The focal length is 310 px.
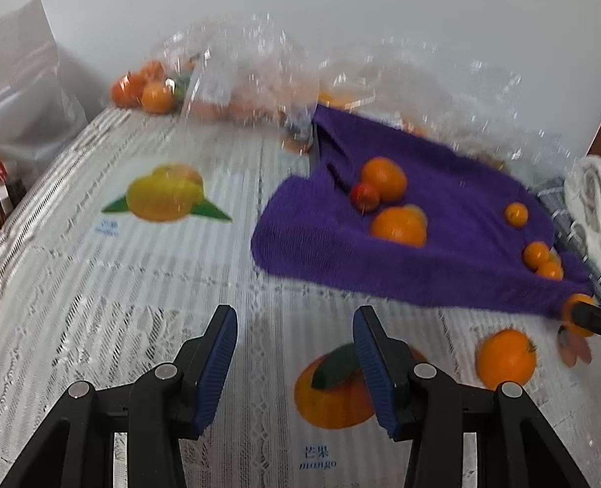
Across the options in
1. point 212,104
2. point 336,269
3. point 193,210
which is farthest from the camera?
point 212,104

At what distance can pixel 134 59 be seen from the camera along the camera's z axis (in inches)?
13.01

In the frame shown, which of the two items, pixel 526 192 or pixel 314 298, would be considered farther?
pixel 526 192

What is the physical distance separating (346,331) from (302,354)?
0.031m

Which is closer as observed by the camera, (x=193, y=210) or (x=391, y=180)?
(x=193, y=210)

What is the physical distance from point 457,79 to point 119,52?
48.6 centimetres

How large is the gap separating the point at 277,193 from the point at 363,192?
87 millimetres

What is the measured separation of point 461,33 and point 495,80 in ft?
0.300

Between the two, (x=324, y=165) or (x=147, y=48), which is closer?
(x=324, y=165)

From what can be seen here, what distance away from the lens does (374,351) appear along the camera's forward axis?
0.287 ft

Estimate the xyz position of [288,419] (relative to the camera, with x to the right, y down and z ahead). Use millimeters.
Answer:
(-5, 78, 119)

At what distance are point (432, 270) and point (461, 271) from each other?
24 mm

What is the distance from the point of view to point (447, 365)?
160 millimetres

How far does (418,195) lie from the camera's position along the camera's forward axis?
0.285m

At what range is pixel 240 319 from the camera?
14.9 cm

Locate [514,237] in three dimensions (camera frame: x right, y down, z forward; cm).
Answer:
(24.4, -0.6, 28.5)

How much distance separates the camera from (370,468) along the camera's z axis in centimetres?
10.9

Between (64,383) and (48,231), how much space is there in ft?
0.332

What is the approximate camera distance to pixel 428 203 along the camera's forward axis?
0.914 ft

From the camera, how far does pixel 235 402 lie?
0.119 meters

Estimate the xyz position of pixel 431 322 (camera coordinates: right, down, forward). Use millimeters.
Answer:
(85, 52, 181)

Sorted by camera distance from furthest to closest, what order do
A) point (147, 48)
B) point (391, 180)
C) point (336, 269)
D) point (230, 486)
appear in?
1. point (147, 48)
2. point (391, 180)
3. point (336, 269)
4. point (230, 486)

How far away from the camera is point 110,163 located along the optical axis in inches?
7.95
